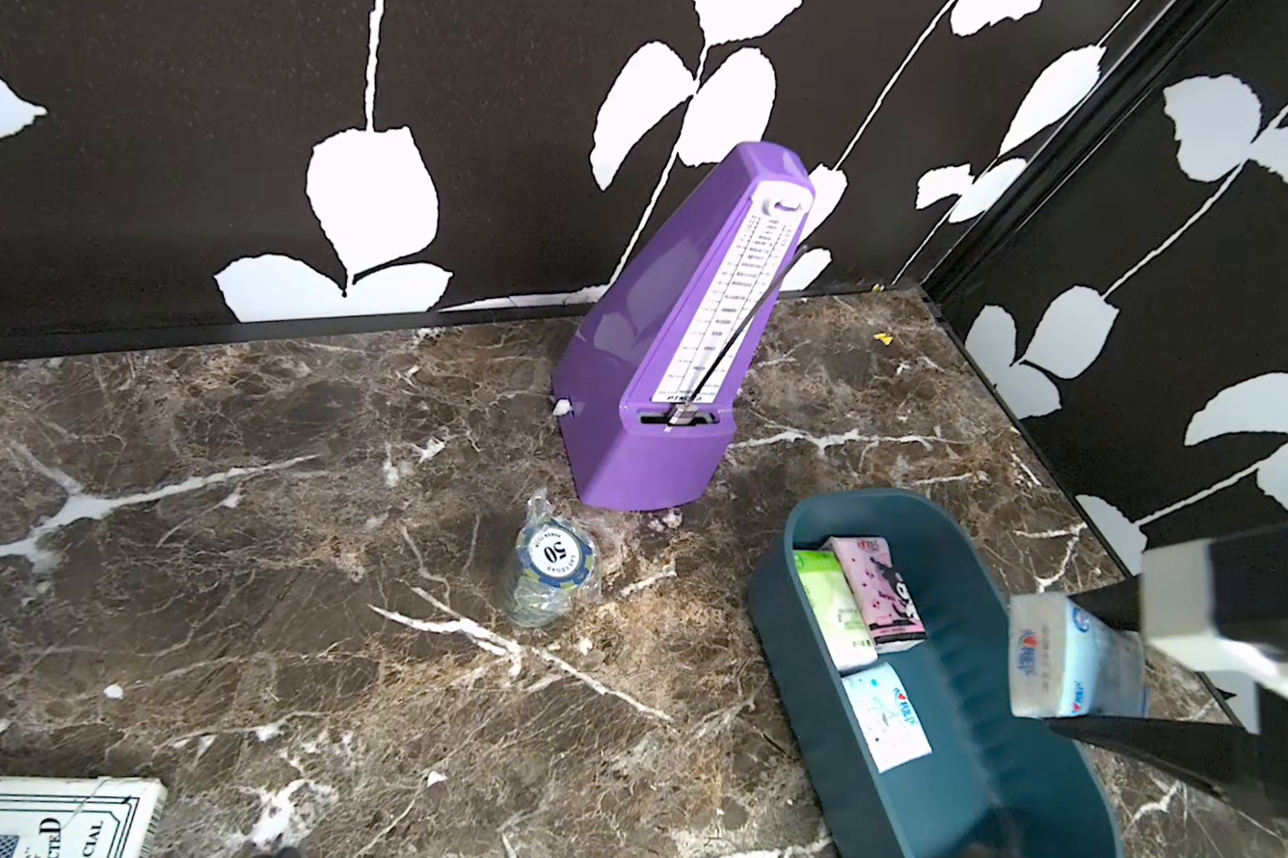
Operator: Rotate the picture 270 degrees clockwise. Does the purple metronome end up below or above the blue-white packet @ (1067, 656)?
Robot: Below
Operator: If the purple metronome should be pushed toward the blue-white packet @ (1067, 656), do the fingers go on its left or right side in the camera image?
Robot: Left
